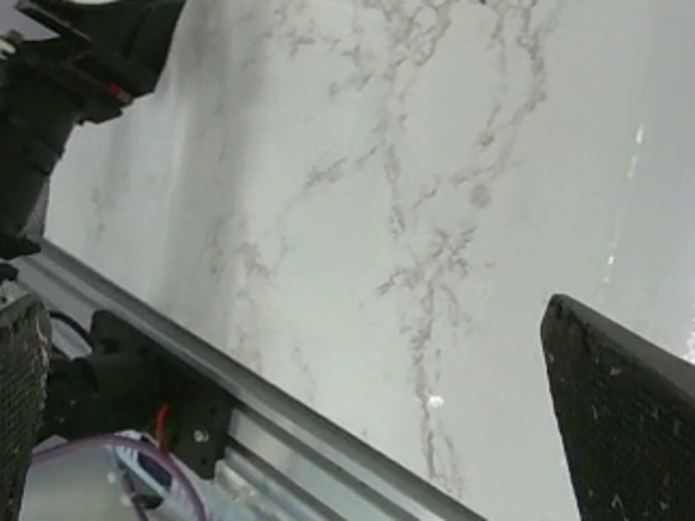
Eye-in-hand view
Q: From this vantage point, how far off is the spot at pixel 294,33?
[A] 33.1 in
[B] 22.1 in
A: B
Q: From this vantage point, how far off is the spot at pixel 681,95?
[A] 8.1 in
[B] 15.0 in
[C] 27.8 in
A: B
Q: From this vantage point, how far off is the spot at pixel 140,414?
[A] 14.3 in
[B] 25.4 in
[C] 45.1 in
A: B
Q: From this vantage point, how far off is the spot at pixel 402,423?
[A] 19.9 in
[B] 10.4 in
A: A
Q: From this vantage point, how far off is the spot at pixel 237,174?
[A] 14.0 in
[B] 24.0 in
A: B
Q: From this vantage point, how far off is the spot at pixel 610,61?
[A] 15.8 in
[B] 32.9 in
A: A
